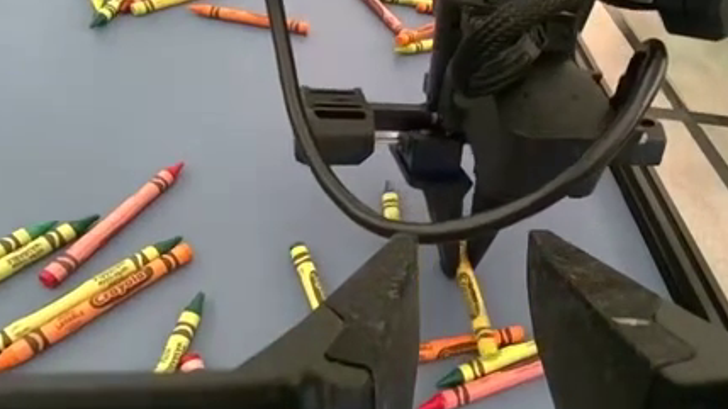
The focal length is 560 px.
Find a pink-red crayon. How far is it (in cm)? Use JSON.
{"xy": [67, 263], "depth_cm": 25.4}
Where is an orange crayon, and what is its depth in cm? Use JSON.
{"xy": [63, 326], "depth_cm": 23.4}
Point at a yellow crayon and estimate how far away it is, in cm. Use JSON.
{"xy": [301, 252], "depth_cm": 28.6}
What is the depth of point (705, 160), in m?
1.911
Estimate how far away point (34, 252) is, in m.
0.254
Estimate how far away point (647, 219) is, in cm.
35.9
